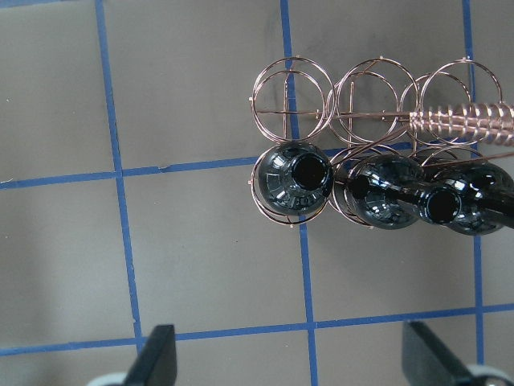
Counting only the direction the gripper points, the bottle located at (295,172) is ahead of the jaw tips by 0.096 meters.
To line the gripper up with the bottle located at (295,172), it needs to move 0.012 meters to the right.
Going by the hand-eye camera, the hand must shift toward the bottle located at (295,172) up.
